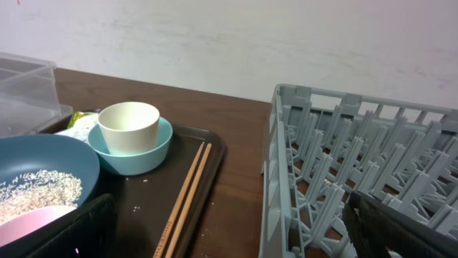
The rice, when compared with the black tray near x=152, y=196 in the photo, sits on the left.
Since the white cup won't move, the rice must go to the right in the image to meet it.
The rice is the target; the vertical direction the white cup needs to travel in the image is down.
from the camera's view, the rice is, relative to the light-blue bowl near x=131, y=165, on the left.
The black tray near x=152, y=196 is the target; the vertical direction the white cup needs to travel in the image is down.
